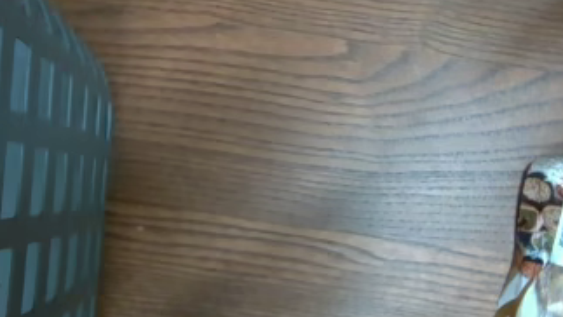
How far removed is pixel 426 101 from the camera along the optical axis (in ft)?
1.169

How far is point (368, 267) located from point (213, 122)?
0.133 metres

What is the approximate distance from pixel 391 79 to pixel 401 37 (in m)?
0.028

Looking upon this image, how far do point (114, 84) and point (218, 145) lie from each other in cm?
7.6

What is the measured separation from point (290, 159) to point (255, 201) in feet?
0.112

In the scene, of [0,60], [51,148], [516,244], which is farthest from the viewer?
[516,244]

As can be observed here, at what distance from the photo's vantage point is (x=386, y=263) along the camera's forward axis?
350 mm

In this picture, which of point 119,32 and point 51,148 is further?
point 119,32

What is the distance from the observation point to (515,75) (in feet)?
1.163

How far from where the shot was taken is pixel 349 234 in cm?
35.3

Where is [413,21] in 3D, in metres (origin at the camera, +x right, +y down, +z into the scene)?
(0.086, -0.088, 0.360)

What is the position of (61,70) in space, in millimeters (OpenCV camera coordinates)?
(-95, -38, 256)

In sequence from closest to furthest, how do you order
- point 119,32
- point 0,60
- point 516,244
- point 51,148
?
point 0,60 → point 51,148 → point 516,244 → point 119,32

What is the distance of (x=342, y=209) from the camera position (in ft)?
1.162

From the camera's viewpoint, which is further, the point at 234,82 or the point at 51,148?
the point at 234,82

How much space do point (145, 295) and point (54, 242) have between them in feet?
0.371

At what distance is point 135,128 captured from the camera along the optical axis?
1.194 feet

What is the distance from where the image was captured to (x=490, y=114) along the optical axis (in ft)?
1.160

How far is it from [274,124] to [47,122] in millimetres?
151

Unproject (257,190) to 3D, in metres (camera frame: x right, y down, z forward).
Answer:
(-0.014, 0.020, 0.358)

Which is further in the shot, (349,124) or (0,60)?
(349,124)

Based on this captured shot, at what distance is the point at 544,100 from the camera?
352 mm

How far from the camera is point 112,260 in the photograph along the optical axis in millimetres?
359
